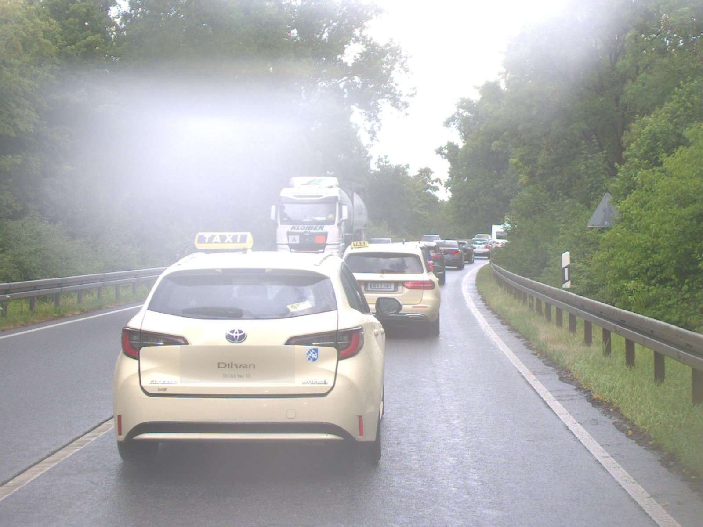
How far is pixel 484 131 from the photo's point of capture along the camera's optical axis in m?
54.1

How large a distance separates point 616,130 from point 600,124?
7918mm

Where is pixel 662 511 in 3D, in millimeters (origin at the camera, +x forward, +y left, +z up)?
(8604, -1782, -1414)

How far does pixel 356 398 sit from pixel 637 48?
42.7 meters

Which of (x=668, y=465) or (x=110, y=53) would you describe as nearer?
(x=668, y=465)

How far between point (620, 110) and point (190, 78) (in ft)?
51.6

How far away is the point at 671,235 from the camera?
25.7 m

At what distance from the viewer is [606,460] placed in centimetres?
1041

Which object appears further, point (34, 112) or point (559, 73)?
point (559, 73)

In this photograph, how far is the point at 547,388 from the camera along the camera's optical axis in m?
15.5

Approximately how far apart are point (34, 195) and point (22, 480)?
3179cm

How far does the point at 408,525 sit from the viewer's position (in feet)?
26.9

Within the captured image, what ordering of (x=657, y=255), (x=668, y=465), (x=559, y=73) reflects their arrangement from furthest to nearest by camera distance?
(x=559, y=73)
(x=657, y=255)
(x=668, y=465)

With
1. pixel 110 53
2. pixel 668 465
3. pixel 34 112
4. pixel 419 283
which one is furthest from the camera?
pixel 110 53

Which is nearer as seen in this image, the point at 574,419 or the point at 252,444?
the point at 252,444

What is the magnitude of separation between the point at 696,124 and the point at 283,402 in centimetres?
2433

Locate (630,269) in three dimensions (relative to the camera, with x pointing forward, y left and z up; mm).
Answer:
(27207, -5047, -119)

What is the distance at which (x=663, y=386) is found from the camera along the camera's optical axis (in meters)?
14.7

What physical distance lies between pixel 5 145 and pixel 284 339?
1274 inches

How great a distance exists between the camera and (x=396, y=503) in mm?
9024

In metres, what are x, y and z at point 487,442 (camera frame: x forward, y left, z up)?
(11.48, -1.04, -1.36)

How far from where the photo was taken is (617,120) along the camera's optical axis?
2084 inches

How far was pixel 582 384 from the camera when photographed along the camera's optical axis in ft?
51.6
